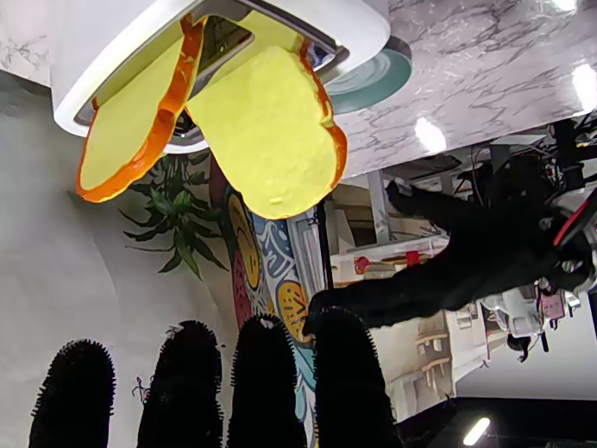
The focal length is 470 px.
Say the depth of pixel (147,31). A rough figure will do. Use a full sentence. The estimated depth of pixel (147,31) from the camera is 24 centimeters.
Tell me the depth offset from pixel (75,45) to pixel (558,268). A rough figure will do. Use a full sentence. How much farther pixel (558,268) is than pixel (75,45) from the camera: 9 centimeters.
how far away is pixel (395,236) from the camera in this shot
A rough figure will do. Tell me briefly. The image puts pixel (395,236) at a depth of 294 centimeters.
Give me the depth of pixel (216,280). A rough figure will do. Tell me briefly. The image puts pixel (216,280) at a depth of 114 centimeters.
